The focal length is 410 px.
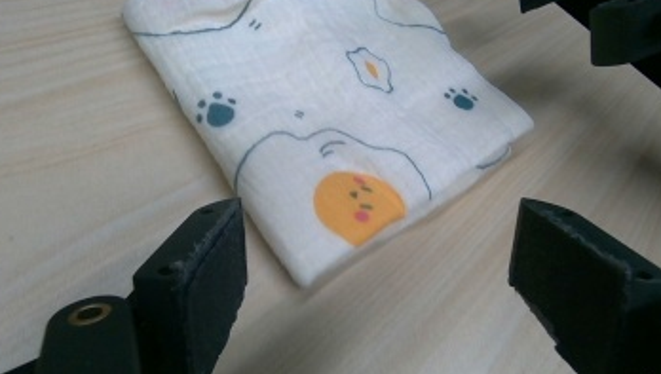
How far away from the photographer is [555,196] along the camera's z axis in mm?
212

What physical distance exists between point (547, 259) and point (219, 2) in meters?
0.174

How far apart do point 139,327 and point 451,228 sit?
0.141 metres

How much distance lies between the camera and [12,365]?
111 millimetres

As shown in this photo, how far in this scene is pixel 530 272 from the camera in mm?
86

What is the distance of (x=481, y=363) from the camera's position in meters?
0.149

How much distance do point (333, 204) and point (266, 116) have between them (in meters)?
0.044

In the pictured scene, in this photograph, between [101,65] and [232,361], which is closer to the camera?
[232,361]

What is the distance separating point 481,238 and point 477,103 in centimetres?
7.0

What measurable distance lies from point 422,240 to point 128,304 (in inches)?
5.06

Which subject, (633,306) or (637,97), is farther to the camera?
(637,97)

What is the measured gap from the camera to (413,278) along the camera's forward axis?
161mm

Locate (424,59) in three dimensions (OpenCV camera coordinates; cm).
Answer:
(4.9, -6.6, 21.5)

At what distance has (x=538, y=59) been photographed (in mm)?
284

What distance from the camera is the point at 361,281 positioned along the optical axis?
0.505 ft

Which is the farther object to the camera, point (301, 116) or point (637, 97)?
point (637, 97)

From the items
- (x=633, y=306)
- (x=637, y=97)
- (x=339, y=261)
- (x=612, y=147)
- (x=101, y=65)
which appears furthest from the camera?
(x=637, y=97)

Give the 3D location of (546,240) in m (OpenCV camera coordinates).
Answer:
(0.044, 0.011, 0.082)

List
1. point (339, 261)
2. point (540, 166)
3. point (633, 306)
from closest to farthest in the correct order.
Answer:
point (633, 306) < point (339, 261) < point (540, 166)

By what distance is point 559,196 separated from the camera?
21.3cm

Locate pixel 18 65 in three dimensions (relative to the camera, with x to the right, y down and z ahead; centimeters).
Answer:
(-11.9, -4.6, 16.1)

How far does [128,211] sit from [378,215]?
0.292 ft

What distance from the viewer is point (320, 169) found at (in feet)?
0.528
